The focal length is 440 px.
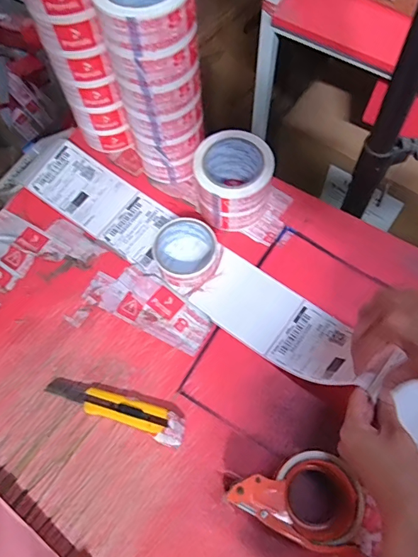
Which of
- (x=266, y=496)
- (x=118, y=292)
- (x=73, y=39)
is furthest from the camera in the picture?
(x=118, y=292)

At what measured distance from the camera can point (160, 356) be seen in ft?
1.934

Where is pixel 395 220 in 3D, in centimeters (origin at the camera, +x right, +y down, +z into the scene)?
(50.1, -15.4, 117.0)

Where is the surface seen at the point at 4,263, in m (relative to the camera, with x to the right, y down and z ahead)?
(-0.304, -0.023, 0.648)

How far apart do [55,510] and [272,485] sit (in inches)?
10.44

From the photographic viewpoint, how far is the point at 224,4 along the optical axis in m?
1.164

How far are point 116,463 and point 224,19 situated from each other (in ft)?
3.822

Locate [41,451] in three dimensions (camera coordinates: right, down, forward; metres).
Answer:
(-0.211, 0.218, 0.549)

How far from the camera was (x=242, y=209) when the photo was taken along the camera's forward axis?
60.3 cm

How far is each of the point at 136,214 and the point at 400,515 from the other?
50.6cm

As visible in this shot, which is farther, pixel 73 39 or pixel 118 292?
pixel 118 292

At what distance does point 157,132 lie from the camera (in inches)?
22.78

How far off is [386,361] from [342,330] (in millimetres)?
87

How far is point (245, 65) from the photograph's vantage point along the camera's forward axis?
1346 millimetres

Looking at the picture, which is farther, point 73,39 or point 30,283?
point 30,283

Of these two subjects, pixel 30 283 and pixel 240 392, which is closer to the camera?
pixel 240 392

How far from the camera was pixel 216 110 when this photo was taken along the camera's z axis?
1.460 m

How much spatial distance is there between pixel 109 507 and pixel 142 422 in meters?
0.105

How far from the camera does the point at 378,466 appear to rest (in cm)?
42.0

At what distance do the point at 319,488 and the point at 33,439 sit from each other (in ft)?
1.177

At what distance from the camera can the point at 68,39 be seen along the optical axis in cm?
52.0

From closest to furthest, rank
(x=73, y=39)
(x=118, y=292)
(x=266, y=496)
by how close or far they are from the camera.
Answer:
(x=266, y=496), (x=73, y=39), (x=118, y=292)

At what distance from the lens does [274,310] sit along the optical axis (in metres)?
0.605
